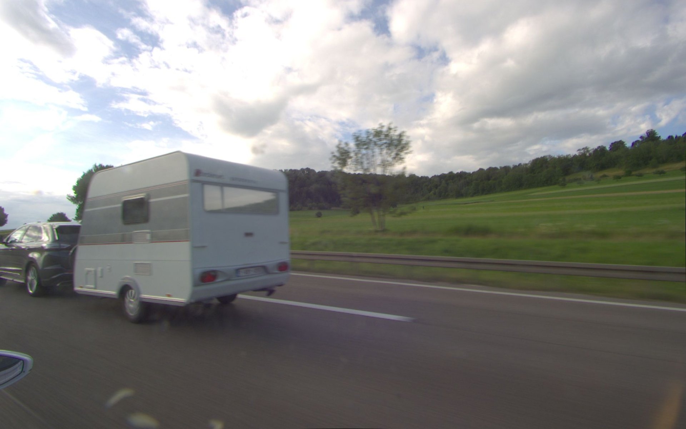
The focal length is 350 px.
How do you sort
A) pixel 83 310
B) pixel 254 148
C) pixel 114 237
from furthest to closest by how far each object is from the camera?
pixel 83 310
pixel 114 237
pixel 254 148

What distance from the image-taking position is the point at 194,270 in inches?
185

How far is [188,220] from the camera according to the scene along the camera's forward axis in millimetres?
4697

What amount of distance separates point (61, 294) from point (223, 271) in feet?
16.4

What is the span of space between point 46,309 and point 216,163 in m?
4.96

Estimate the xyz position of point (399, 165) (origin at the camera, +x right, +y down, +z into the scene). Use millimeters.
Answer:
(4987, -4732, 31043)

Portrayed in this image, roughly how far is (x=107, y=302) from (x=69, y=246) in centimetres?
138

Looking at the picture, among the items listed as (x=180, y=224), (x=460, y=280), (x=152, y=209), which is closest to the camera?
(x=180, y=224)

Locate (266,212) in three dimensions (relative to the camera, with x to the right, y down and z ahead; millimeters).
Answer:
(-982, -101, 4486)

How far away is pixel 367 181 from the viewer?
31.8 metres

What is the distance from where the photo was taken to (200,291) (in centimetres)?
461

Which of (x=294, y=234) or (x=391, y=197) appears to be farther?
(x=391, y=197)

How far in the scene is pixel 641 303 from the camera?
7.46 metres

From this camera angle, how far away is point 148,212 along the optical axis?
5.33 meters

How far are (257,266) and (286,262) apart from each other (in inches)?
22.5

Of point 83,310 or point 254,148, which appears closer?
point 254,148

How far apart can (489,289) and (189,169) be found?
7.79 m

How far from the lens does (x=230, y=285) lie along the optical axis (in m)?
4.30

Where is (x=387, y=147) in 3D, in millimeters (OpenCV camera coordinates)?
(3676, -5944, 29416)

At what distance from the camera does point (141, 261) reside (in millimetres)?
5365

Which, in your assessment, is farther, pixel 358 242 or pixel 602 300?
pixel 358 242

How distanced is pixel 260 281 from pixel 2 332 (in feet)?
13.2

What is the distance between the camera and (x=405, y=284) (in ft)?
32.8
